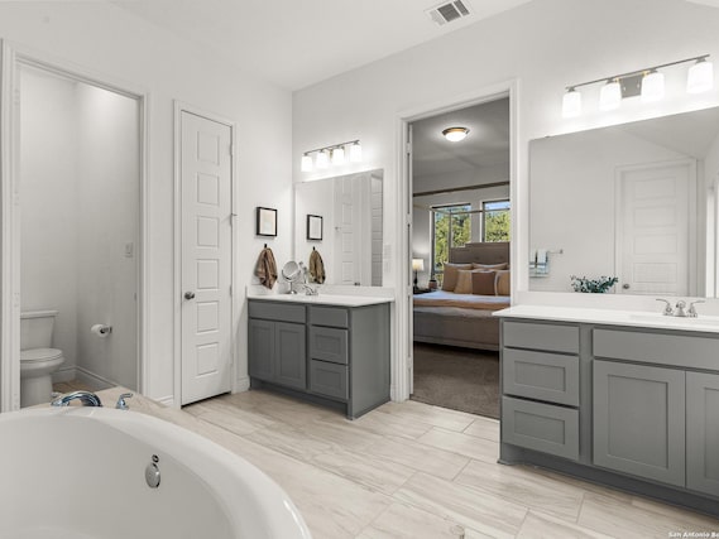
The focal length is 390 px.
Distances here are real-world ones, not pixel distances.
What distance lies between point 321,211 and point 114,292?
189cm

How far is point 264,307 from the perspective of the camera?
3.45 meters

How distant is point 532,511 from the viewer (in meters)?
1.76

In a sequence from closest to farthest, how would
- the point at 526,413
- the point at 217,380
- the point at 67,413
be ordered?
the point at 67,413
the point at 526,413
the point at 217,380

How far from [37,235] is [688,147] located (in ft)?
16.6

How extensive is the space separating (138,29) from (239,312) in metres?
2.24

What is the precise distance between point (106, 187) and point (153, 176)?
83cm

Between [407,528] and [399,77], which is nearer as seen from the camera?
[407,528]

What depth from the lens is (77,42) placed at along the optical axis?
2563mm

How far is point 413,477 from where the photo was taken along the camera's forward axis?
207cm

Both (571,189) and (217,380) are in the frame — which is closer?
(571,189)

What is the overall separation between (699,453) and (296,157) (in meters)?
3.68

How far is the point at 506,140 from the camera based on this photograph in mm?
5486

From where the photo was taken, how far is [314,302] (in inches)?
120

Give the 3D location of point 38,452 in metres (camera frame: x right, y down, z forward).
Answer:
(-1.22, 0.70, 1.55)

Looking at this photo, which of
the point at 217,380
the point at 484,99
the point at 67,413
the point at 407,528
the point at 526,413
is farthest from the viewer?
the point at 217,380

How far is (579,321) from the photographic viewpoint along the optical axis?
1939 millimetres

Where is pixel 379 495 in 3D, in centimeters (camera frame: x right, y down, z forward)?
(6, 69, 121)

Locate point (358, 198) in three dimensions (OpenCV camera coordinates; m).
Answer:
(-0.01, -0.62, 3.48)

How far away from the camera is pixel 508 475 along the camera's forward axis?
2.08 meters

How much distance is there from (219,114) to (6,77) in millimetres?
1367

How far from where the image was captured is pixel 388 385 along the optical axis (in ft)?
10.6

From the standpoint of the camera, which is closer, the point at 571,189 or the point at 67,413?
the point at 67,413
